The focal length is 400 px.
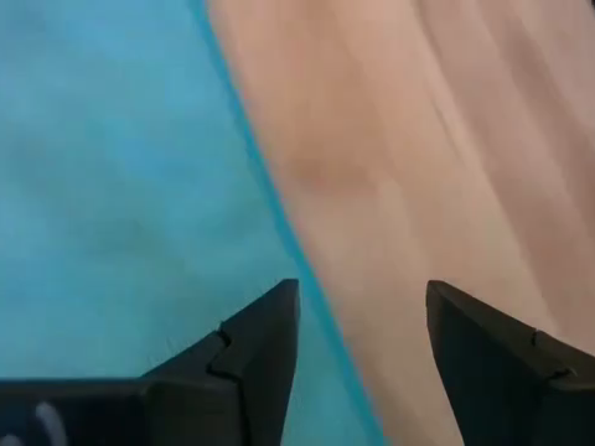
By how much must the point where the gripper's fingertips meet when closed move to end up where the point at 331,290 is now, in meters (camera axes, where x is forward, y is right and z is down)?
(0.027, -0.007, 0.003)

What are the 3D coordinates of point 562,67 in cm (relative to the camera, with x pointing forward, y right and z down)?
(20.8, 14.4, -8.5)

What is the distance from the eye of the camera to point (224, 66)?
6.13 inches

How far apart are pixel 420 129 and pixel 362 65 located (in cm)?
3.8

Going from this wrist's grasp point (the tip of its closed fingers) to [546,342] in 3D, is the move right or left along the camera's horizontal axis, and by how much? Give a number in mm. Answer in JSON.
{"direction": "right", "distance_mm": 25}

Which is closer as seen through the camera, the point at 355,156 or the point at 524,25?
the point at 355,156

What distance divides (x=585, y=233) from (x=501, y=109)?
0.069m

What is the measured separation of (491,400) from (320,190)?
9.4 cm

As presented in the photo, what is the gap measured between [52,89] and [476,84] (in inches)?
6.88

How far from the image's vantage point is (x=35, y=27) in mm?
143

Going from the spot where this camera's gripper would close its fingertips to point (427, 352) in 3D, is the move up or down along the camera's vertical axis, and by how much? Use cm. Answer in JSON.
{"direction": "down", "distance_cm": 2.5}

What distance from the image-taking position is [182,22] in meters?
0.158

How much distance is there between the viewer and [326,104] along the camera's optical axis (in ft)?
0.529

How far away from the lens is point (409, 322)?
138 mm

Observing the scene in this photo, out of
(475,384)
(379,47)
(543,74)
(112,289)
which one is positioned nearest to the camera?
(475,384)

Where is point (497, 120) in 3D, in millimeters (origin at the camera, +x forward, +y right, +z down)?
(182, 94, -48)

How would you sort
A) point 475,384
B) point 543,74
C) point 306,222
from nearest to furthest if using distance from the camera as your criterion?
point 475,384 → point 306,222 → point 543,74

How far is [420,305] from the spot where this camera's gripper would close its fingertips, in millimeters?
44

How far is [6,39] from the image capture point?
5.49 inches

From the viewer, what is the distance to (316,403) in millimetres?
123

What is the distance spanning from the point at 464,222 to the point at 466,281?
2.5 centimetres

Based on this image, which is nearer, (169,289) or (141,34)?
(169,289)

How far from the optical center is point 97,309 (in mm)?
118

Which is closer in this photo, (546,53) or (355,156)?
(355,156)

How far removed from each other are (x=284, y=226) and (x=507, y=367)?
8.8cm

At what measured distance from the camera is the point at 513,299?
15.2cm

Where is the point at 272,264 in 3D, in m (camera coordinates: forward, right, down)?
(0.134, -0.008, 0.014)
